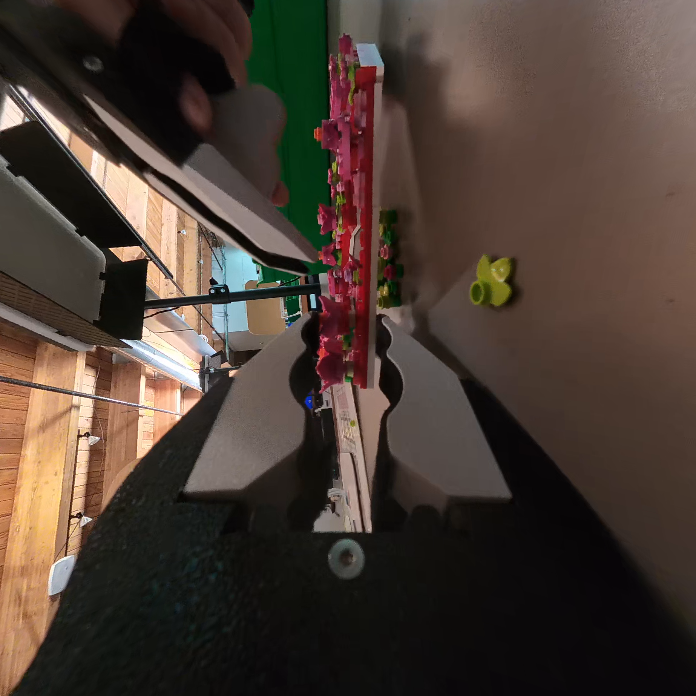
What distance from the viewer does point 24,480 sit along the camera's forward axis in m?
2.70

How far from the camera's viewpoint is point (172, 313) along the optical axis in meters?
4.13

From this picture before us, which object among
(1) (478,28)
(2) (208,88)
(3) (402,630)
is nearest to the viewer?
(3) (402,630)

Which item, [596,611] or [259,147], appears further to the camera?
[259,147]

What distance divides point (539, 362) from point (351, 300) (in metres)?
0.09

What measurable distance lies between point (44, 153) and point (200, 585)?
60.9cm

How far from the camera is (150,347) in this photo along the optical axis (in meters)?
3.78

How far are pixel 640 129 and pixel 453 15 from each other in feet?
0.27

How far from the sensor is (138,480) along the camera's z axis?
6.5 cm

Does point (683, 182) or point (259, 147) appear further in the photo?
point (259, 147)

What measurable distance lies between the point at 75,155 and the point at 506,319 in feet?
17.23

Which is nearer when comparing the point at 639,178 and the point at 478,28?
the point at 639,178

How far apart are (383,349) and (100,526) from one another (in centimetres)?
9.1

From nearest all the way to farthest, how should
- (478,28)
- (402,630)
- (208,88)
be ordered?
(402,630) < (478,28) < (208,88)

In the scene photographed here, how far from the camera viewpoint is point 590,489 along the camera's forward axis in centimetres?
6.2

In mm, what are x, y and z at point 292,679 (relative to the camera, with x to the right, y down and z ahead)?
(-7, 42, 38)

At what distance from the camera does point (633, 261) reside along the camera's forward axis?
5.0 centimetres

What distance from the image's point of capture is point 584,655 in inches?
1.61

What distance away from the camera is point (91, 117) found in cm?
12.8

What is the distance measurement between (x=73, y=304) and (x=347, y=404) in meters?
0.49

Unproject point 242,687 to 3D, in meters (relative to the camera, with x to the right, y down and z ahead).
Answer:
(-0.013, 0.042, 0.038)

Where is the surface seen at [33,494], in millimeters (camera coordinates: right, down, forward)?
(-2814, 1315, 2684)

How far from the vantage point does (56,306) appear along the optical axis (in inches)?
14.89
